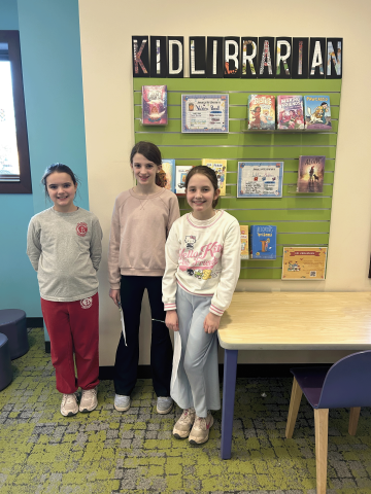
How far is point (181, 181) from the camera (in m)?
2.04
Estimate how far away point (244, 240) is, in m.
2.11
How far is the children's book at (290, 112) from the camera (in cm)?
197.5
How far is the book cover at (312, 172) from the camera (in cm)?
207.0
